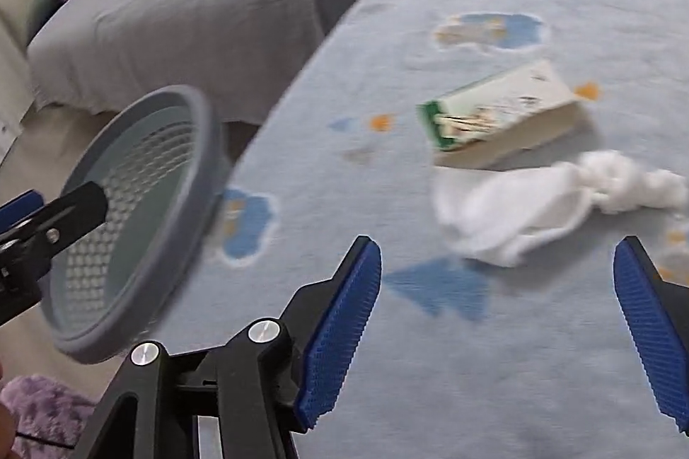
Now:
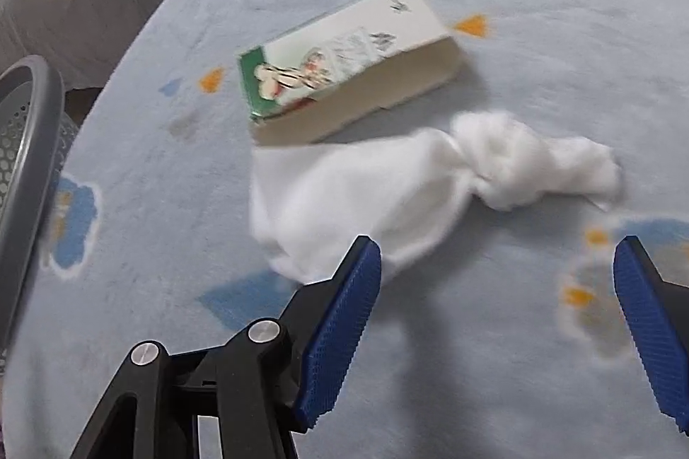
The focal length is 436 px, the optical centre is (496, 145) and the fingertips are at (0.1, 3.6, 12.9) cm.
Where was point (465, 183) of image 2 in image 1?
[589, 195]
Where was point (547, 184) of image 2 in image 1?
[642, 200]
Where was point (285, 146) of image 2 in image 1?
[462, 169]
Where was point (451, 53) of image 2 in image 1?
[575, 112]
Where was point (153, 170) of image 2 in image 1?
[332, 186]
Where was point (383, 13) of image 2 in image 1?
[527, 82]
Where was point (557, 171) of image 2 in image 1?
[649, 191]
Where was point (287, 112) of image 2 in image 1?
[463, 147]
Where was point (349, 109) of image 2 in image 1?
[504, 148]
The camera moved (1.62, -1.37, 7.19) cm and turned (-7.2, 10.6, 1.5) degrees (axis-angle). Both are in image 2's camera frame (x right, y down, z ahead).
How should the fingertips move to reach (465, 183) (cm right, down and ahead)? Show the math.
In image 1: (589, 195)
Lens distortion: small
Without the rotation = (589, 195) rotated by (7.2, -10.6, -1.5) degrees = (507, 138)
Parallax in y = 138 - 183 = -45 px
Pixels from centre = 138 - 145 = -7 px
Depth = (focal length * move down - pixels from centre * move ahead) / parallax = (436 * (-1.37) - (-7) * 7.19) / (-45) = (-597.32 - (-50.33)) / (-45) = -546.99 / (-45) = 12.2 cm
Right of the camera = (x - centre x) * depth / focal length = (465 - 496) * 12.2 / 436 = -0.9 cm
Down from the camera = (y - centre y) * depth / focal length = (183 - 145) * 12.2 / 436 = 1.1 cm
Offset = (right, down, depth) - fingertips = (-0.9, 1.1, 12.2) - (0.1, 3.6, 12.9) = (-1.0, -2.5, -0.7) cm
Between the fingers? no
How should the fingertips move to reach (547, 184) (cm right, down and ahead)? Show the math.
In image 1: (642, 200)
Lens distortion: small
Without the rotation = (642, 200) rotated by (7.2, -10.6, -1.5) degrees = (556, 141)
Parallax in y = 141 - 184 = -43 px
Pixels from centre = 141 - 145 = -4 px
Depth = (focal length * move down - pixels from centre * move ahead) / parallax = (436 * (-1.37) - (-4) * 7.19) / (-43) = (-597.32 - (-28.76)) / (-43) = -568.56 / (-43) = 13.2 cm
Right of the camera = (x - centre x) * depth / focal length = (547 - 496) * 13.2 / 436 = 1.5 cm
Down from the camera = (y - centre y) * depth / focal length = (184 - 145) * 13.2 / 436 = 1.2 cm
Offset = (right, down, depth) - fingertips = (1.5, 1.2, 13.2) - (0.1, 3.6, 12.9) = (1.4, -2.4, 0.3) cm
Between the fingers? no
